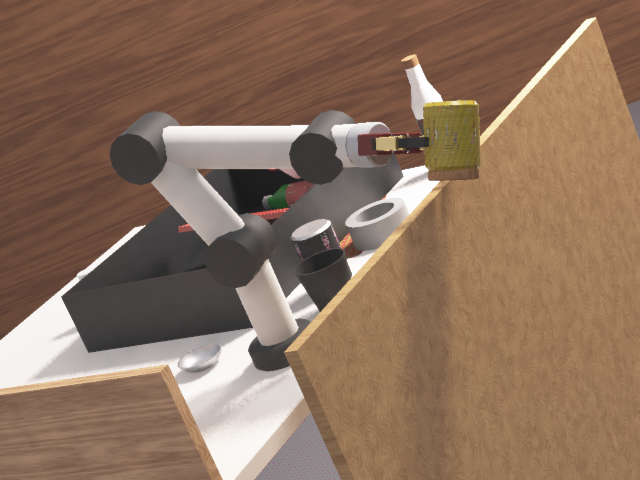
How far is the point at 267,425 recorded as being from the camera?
2297mm

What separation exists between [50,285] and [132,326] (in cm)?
276.9

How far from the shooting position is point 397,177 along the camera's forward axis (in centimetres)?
312.6

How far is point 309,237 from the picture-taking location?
105.09 inches

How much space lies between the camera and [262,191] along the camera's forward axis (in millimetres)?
3322

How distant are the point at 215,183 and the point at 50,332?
46.6cm

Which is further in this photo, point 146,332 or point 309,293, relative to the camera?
point 146,332

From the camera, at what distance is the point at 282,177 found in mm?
3280

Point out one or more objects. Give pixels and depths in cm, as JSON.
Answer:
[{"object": "bowl", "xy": [200, 358], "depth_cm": 264.0}]

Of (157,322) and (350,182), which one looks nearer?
(157,322)

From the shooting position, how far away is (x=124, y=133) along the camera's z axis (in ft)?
7.863

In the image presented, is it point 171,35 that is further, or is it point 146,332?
point 171,35

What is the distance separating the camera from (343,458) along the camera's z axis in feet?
6.546

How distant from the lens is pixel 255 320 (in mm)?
2476

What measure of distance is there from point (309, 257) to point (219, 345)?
21.0 cm

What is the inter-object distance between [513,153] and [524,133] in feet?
0.195

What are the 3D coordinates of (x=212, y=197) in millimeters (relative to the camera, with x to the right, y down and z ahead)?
(-166, -65, 2432)

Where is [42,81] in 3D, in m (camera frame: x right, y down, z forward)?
(-0.932, -0.533, 5.306)
